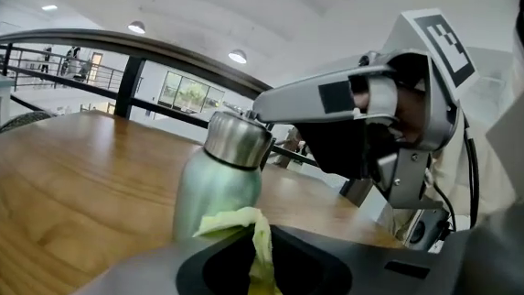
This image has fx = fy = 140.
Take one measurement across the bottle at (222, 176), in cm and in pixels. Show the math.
Actual size ≈ 6.2 cm
Opposite edges: (184, 169), (261, 185)
Size in the image = √((261 − 184)² + (185 − 169)²) = 79 px
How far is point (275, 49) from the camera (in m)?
3.778
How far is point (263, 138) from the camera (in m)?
0.102
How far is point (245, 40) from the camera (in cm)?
365.3
